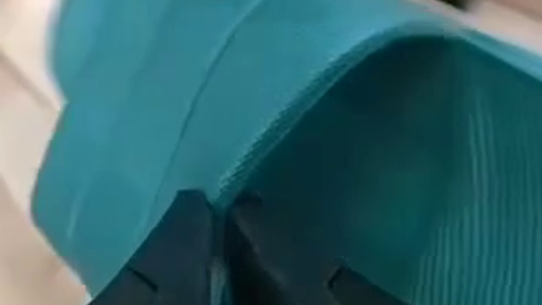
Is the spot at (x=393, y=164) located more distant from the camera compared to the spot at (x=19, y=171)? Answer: no
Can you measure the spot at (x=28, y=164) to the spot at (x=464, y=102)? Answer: 0.214 m
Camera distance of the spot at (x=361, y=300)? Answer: 0.071 m
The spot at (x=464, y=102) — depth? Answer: 0.141 m
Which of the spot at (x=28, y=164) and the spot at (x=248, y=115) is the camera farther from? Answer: the spot at (x=28, y=164)
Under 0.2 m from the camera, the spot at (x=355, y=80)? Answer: yes
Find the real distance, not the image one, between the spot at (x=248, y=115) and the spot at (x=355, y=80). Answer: 0.039 m
